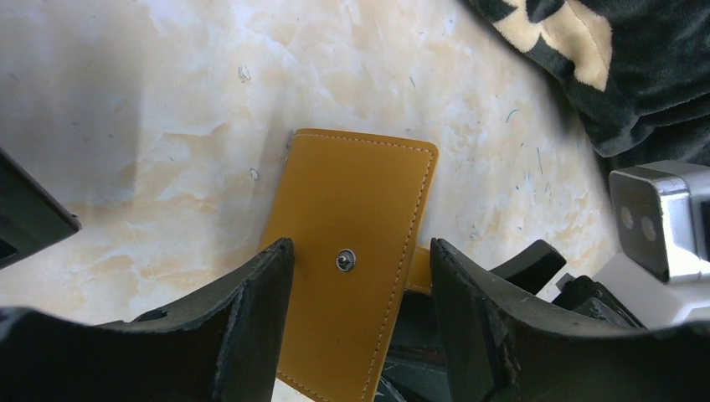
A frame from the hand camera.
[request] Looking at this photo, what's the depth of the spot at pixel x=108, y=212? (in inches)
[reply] around 5.7 inches
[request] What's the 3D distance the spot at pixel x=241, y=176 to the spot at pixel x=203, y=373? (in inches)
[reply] around 4.6 inches
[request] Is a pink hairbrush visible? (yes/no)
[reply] no
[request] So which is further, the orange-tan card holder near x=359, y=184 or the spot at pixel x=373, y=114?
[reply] the spot at pixel x=373, y=114
